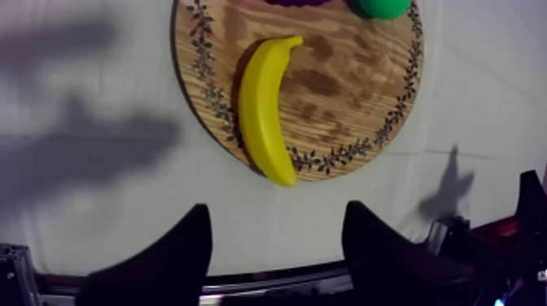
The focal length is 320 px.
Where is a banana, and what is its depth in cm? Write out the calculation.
Pixel: (269, 63)
Endpoints: (265, 175), (272, 39)
Size in pixels = sqrt((272 - 265)^2 + (175 - 39)^2) = 136 px
True size: about 13.7 cm
Depth = focal length * true size / size in pixels = 320 * 13.7 / 136 = 32.2 cm
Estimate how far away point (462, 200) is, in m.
0.528
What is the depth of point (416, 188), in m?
0.457
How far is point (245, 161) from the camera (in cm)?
32.3
